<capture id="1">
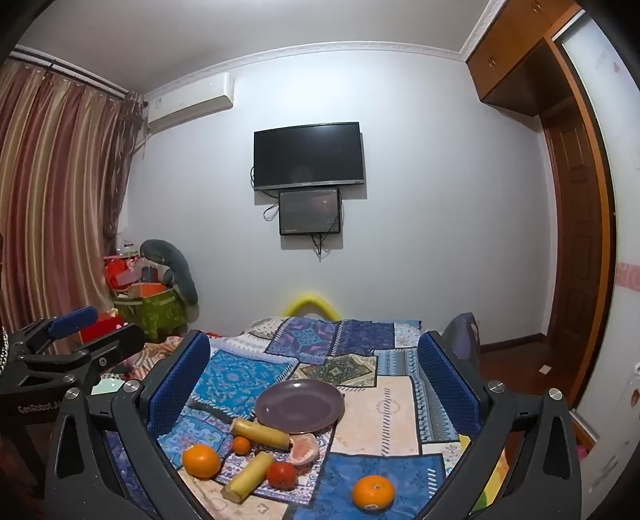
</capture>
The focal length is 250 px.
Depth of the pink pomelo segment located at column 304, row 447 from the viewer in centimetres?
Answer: 33.2 centimetres
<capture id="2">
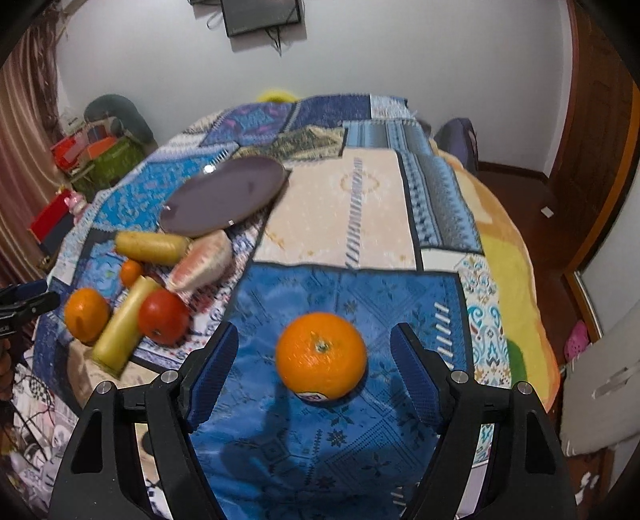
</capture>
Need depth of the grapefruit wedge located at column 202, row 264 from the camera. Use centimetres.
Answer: 20.5 centimetres
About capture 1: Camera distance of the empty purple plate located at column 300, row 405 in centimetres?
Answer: 49.3 centimetres
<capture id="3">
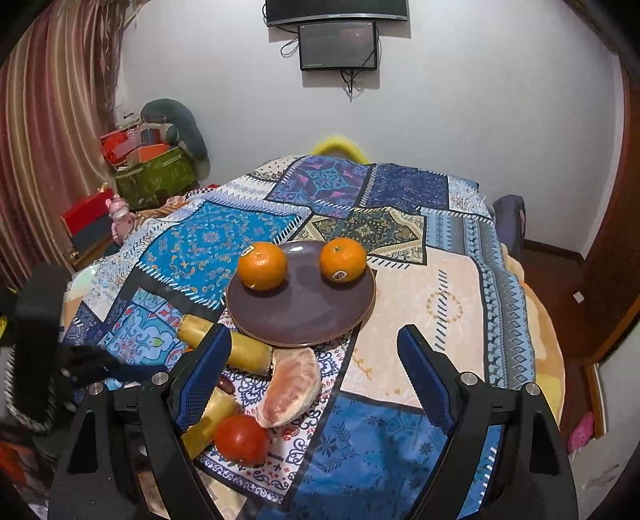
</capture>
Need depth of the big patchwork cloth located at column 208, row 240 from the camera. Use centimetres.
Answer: 41.9 centimetres
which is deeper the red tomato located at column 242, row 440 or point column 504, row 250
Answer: Point column 504, row 250
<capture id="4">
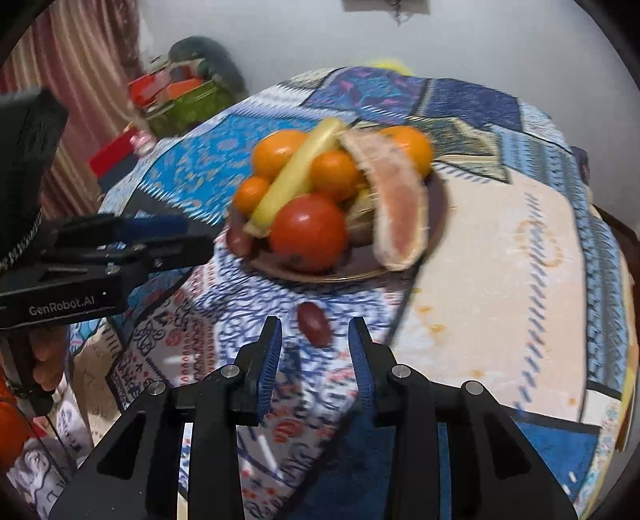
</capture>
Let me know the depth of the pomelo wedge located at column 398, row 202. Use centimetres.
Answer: 14.2 centimetres
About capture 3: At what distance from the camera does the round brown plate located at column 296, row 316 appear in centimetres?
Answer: 29.8 centimetres
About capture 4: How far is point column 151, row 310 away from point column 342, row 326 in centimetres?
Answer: 15.8 centimetres
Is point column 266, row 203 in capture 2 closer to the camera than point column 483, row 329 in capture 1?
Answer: Yes
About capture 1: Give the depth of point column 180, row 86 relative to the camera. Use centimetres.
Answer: 159.1 centimetres
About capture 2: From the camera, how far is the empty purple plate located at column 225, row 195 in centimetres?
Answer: 34.2 centimetres
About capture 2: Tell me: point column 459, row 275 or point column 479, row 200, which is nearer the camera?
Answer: Point column 459, row 275
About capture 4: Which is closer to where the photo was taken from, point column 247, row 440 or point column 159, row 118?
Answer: Point column 247, row 440
